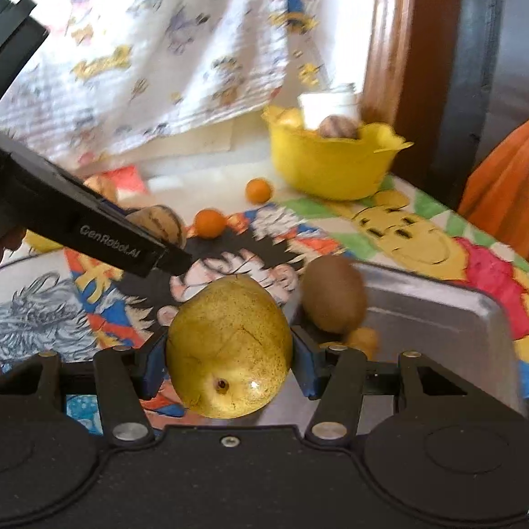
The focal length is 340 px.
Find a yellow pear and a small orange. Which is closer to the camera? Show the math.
Yellow pear: pixel (230, 339), depth ≈ 10.5 cm
Small orange: pixel (210, 222), depth ≈ 34.2 cm
Comparison: 10.5 < 34.2
Closer: yellow pear
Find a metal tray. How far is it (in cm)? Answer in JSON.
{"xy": [454, 324], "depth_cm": 24.8}
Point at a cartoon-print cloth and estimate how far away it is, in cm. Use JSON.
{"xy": [167, 37], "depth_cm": 36.1}
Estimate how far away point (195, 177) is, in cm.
48.3
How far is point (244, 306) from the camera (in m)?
0.114
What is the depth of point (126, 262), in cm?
15.6
